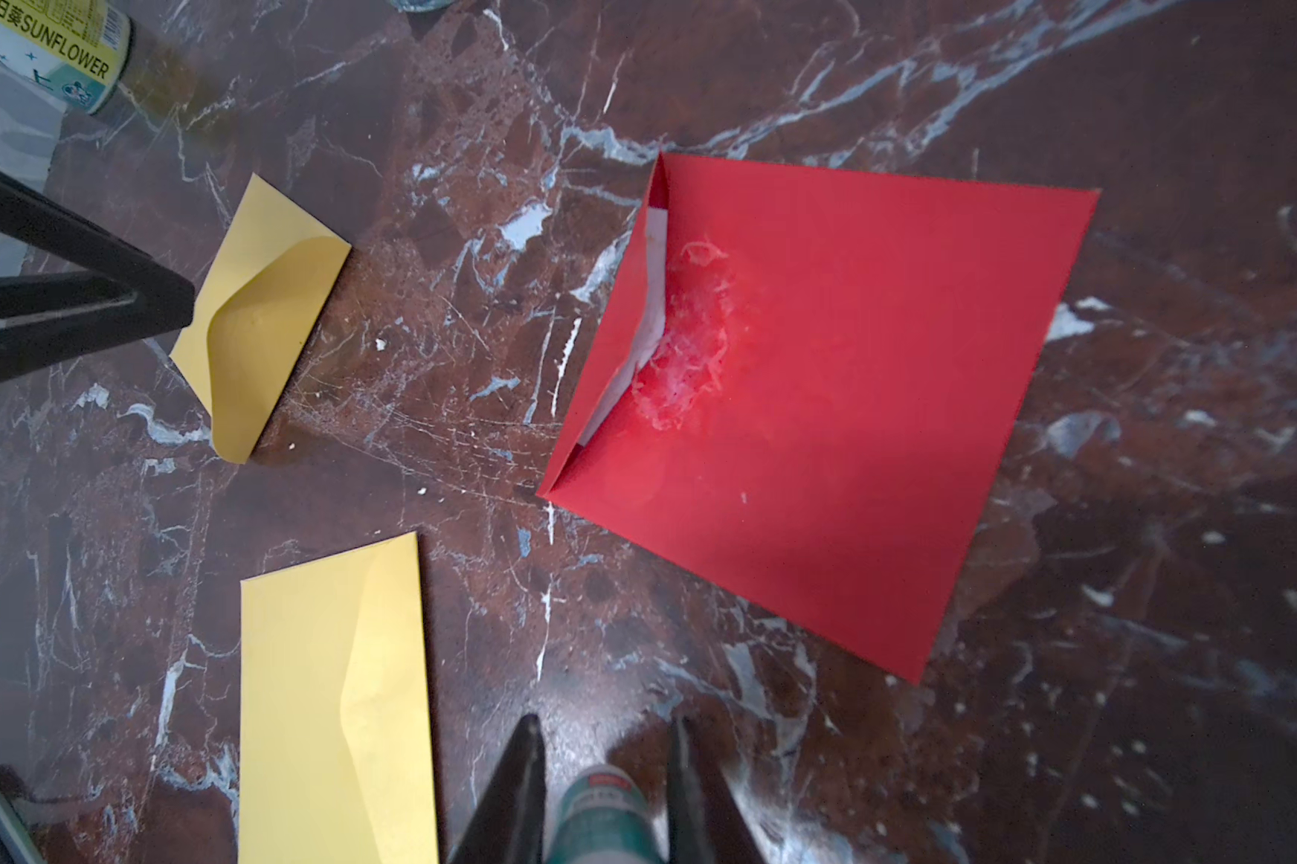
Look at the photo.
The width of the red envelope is 11 cm.
